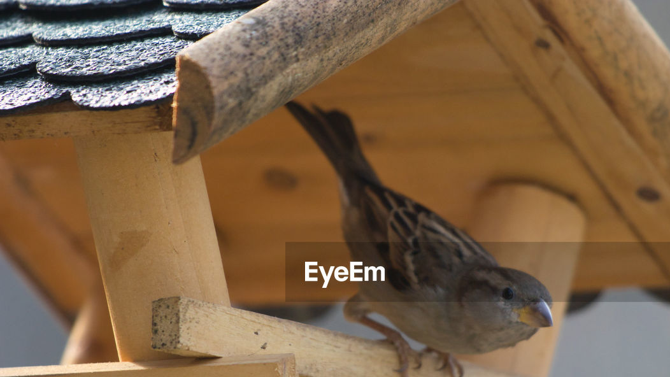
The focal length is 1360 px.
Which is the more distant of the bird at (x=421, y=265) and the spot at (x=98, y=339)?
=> the spot at (x=98, y=339)
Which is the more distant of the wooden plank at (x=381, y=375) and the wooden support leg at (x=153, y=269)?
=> the wooden plank
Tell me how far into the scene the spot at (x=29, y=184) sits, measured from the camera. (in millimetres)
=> about 746 millimetres
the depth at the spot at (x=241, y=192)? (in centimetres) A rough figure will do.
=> about 71 centimetres
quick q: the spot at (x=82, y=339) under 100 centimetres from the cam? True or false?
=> true
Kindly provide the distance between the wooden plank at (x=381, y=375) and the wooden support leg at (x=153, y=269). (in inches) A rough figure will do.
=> about 5 inches
